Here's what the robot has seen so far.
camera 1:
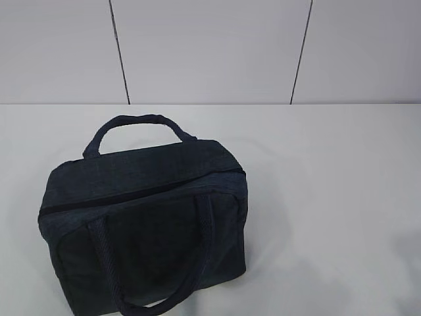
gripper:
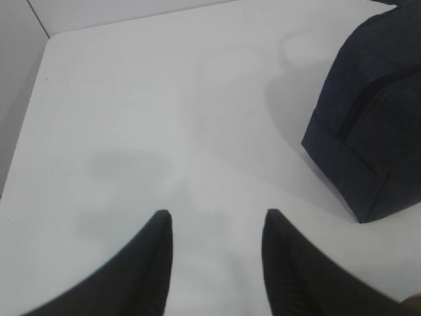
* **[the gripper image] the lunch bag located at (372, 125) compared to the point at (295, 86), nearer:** the lunch bag located at (372, 125)
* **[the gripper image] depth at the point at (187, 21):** 595 mm
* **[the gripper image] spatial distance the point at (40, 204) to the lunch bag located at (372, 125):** 384 mm
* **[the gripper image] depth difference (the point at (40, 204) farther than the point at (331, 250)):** 71 mm
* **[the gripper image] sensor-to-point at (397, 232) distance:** 341 mm
